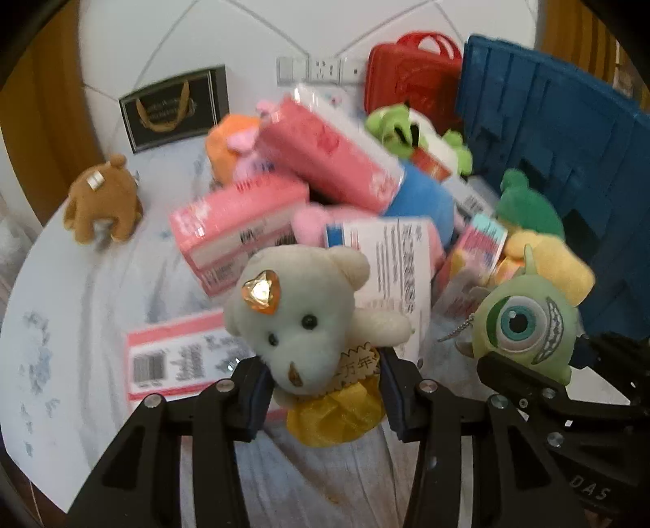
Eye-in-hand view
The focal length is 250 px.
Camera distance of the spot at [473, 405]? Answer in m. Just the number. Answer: 0.067
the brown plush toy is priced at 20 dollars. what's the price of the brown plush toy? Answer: 20 dollars
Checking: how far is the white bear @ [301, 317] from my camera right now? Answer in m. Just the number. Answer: 0.083
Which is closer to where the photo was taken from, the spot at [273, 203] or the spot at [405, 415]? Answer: spot at [405, 415]
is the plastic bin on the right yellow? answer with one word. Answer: no
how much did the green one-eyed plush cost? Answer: the photo doesn't show what it cost, so i can't tell.
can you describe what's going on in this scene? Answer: a black gripper is holding a pale teddy bear with a shiny gold heart by its ear over a white table. behind it is a pile of plush toys and pink packages, with a blue plastic bin and a red case at the back. a brown plush sits off to the left near a small black bag.
